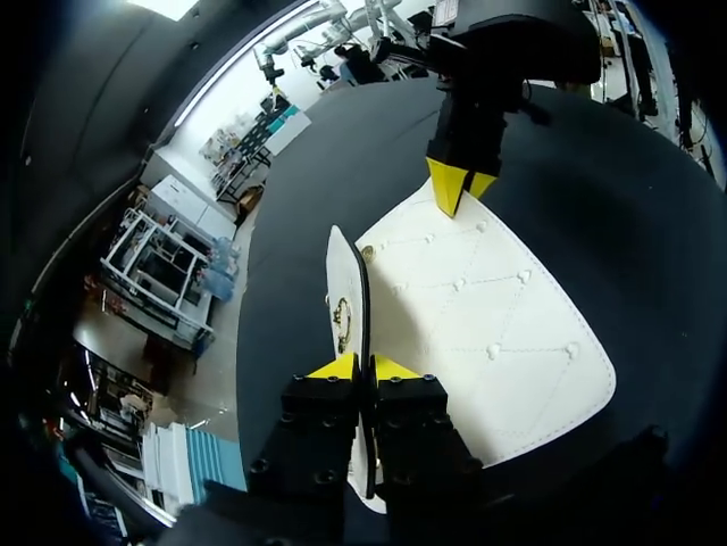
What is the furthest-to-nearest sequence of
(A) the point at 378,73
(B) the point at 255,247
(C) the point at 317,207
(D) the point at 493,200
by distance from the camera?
(A) the point at 378,73 > (B) the point at 255,247 > (C) the point at 317,207 > (D) the point at 493,200

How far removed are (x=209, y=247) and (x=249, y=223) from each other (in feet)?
3.070

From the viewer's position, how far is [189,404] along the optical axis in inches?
90.37

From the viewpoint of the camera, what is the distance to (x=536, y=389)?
2.93 inches

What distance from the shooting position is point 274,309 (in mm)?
351

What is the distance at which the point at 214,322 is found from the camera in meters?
2.886

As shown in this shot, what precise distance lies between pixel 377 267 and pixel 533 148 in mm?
231

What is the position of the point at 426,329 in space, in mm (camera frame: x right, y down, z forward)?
(37, 34, 133)

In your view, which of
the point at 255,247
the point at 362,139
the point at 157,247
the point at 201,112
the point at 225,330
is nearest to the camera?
the point at 362,139

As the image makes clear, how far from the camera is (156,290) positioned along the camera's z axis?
220.1cm

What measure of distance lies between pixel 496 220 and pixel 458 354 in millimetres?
83

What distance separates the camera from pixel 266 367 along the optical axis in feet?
0.956

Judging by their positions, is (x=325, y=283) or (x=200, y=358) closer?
(x=325, y=283)

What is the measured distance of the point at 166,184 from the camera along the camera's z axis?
3336mm

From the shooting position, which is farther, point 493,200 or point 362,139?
point 362,139

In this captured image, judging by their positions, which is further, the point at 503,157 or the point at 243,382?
the point at 243,382

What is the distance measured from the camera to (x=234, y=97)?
12.088 feet

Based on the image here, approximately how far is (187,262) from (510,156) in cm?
422.2

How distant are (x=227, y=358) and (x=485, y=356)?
2.661m

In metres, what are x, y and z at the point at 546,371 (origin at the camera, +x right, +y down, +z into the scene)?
(0.080, 0.044, 0.075)

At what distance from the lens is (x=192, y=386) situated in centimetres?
245.3

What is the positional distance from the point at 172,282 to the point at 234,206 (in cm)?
258.6

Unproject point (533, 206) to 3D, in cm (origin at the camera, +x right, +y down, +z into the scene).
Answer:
(15.5, -5.8, 17.3)
